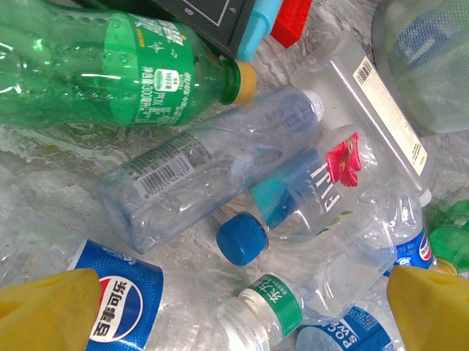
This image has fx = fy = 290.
- To make the yellow cap at (x=248, y=73) bump the green bottle at (x=103, y=67) by a sideways shove, should the shove go leftward or rightward, as the camera sees it?
- Leftward
- Suppose two grippers wait at opposite side edges of the image. Which one, right or left, has the shorter reach to the green bottle at (x=103, y=67)?
- Left
